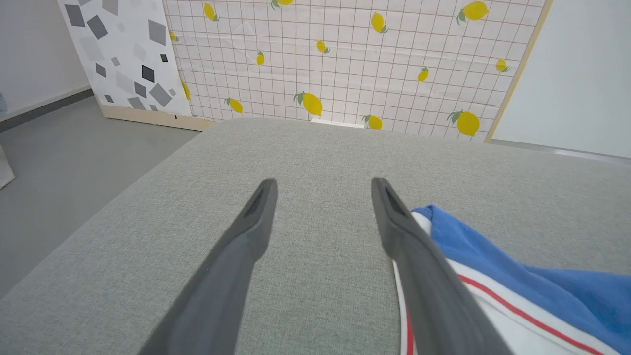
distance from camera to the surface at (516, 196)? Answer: 286 millimeters
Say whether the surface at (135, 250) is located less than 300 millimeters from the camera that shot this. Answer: Yes
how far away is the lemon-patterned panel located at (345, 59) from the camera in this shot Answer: 839 millimeters
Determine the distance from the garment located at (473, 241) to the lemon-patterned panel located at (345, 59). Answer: 783 millimeters
